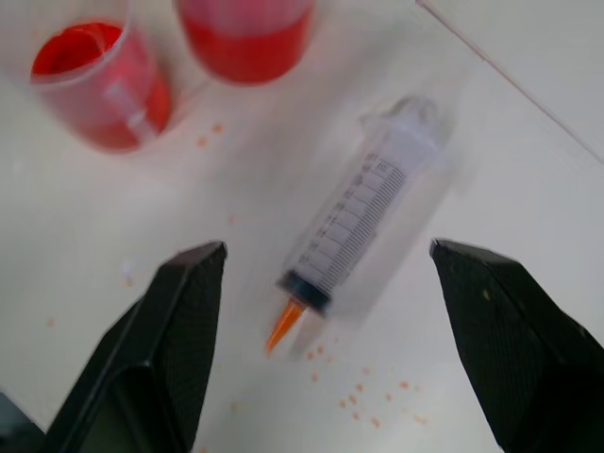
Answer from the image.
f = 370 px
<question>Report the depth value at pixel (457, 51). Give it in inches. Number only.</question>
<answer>11.4</answer>
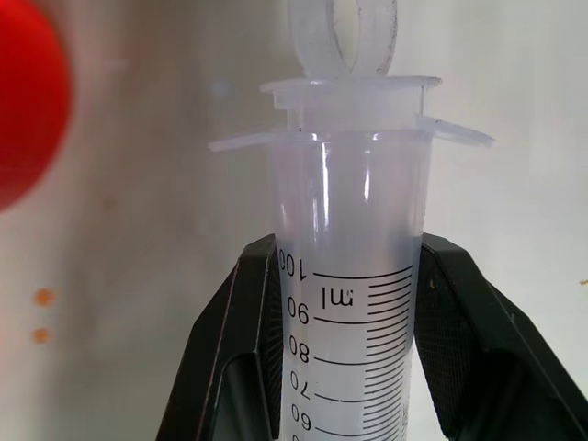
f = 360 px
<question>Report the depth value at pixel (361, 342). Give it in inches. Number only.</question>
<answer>3.2</answer>
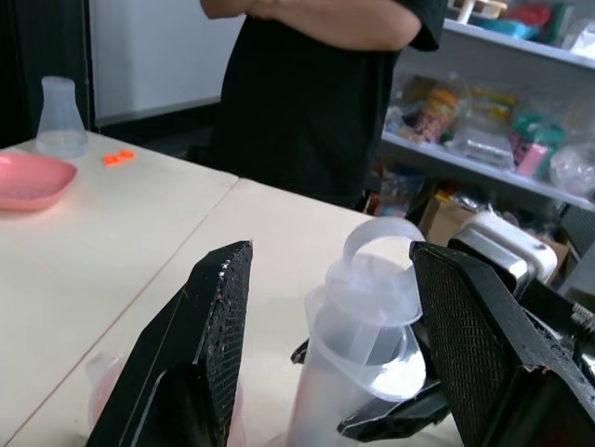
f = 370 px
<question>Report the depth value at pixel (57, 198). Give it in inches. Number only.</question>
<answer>21.0</answer>
